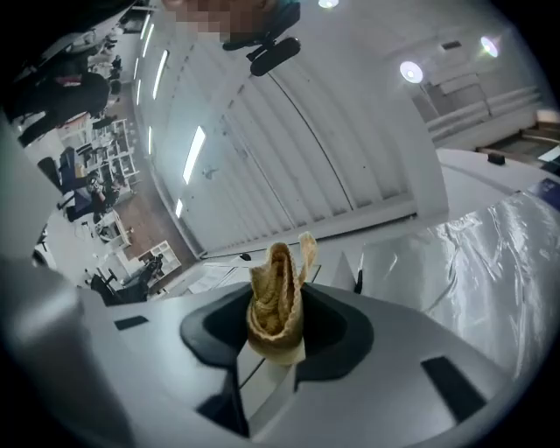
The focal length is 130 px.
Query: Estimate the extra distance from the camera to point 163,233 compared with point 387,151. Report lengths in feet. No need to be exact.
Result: Roughly 10 feet farther from the camera.
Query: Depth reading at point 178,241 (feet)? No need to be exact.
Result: Roughly 14 feet.
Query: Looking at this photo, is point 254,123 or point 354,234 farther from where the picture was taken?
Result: The farther one is point 254,123.
